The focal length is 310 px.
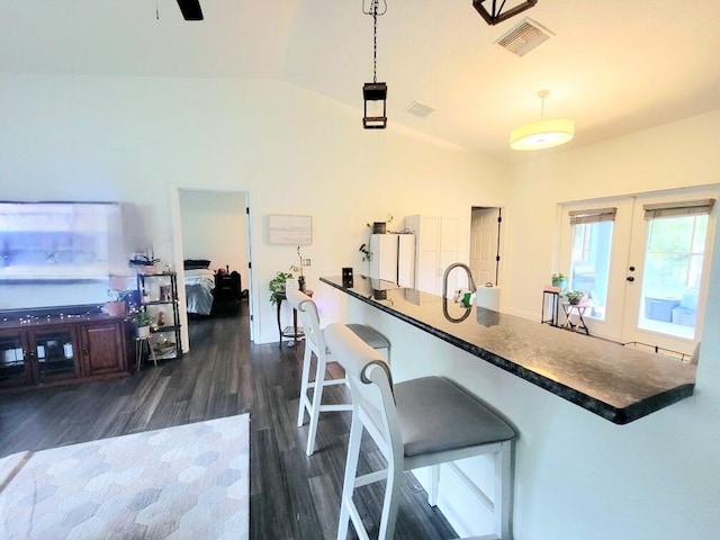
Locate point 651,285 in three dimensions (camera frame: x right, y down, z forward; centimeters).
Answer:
(366, 19, 384)

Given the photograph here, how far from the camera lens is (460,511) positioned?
143 centimetres

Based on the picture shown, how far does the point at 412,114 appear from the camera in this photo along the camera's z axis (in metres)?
4.19

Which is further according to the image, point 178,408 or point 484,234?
point 484,234

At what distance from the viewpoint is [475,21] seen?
96.0 inches

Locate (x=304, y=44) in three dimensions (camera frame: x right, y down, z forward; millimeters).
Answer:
(-576, -2331, 3166)

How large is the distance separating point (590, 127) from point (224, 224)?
6.97 m

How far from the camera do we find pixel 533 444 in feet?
3.32

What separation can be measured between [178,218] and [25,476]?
2.64 meters

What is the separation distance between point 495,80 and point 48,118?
467 centimetres

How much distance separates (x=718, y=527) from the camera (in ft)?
2.04

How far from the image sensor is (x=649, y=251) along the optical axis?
12.6 ft

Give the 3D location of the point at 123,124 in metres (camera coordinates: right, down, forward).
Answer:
(-2.66, -1.63, 3.44)

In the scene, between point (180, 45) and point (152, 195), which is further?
point (152, 195)

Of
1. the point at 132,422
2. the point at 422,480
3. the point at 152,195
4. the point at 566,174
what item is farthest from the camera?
the point at 566,174

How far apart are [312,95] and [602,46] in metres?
3.12

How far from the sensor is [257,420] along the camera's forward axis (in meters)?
2.35

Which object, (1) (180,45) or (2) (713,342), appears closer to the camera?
(2) (713,342)

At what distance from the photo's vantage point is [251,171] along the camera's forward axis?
3.92 metres

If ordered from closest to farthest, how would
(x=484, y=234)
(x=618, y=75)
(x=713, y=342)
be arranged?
(x=713, y=342)
(x=618, y=75)
(x=484, y=234)

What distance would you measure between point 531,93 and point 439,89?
3.16 feet

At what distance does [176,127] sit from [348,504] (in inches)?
162

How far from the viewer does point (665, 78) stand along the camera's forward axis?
2.78m
